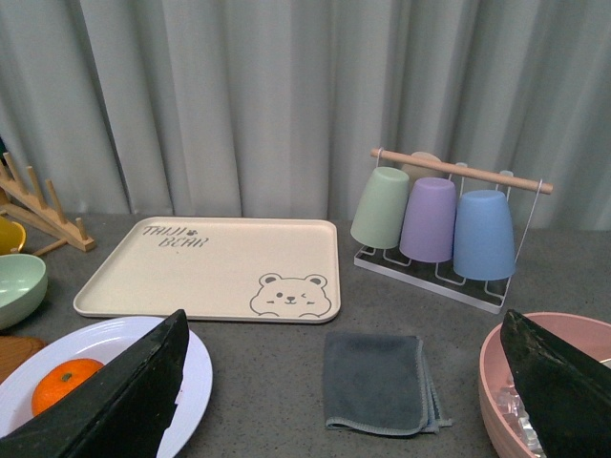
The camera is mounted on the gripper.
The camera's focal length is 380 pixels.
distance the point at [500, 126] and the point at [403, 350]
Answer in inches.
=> 18.0
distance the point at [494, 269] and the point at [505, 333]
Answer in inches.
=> 17.4
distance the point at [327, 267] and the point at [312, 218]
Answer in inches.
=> 6.7
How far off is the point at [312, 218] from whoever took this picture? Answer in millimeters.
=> 779
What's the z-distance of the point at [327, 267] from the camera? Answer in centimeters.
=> 63.4
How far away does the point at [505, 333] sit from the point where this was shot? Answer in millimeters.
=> 99
